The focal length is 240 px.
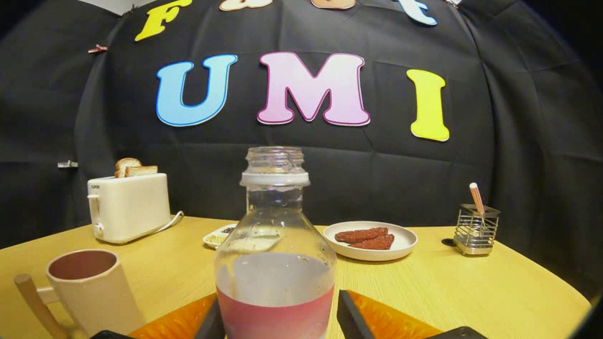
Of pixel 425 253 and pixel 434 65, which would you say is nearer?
pixel 425 253

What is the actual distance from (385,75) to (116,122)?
103.7 centimetres

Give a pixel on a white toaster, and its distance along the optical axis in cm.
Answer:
(129, 205), 40.9 cm

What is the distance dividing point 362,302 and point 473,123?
0.820m

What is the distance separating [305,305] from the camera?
0.089m

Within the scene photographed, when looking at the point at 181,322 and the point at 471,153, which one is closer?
the point at 181,322

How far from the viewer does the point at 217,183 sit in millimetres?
692

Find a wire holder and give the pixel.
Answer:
[476,229]

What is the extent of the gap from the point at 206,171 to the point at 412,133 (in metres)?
0.645

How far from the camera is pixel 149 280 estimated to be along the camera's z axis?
246mm

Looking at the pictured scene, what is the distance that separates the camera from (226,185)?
0.689 metres

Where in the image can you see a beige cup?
[90,286]

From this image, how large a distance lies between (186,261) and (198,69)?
28.61 inches

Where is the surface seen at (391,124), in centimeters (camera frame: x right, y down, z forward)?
(26.7, -16.0, 66.0)

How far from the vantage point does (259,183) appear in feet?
0.354

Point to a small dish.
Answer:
(218, 236)

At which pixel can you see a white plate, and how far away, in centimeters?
[371,241], 42.0 centimeters

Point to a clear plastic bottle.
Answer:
(275, 276)

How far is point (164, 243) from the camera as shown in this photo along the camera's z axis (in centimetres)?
41.3

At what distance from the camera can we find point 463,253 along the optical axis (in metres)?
0.343

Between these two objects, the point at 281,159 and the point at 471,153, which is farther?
the point at 471,153

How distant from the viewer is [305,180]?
116 millimetres

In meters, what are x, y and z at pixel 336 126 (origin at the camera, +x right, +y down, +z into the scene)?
(0.102, -0.144, 0.670)
